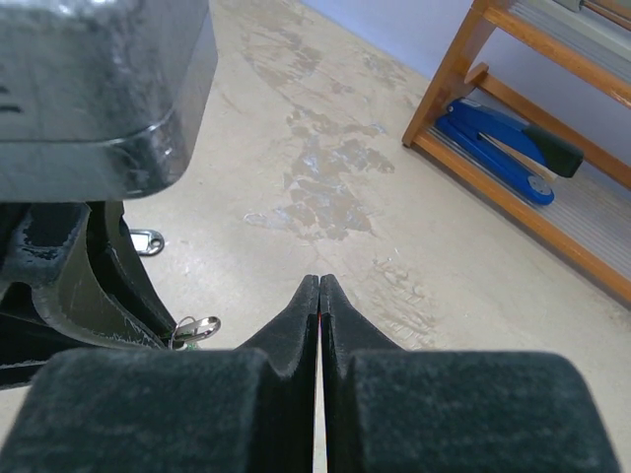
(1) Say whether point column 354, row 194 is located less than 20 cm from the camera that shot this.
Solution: no
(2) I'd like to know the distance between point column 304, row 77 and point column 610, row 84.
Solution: roughly 30.4 cm
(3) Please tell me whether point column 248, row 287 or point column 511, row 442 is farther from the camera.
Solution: point column 248, row 287
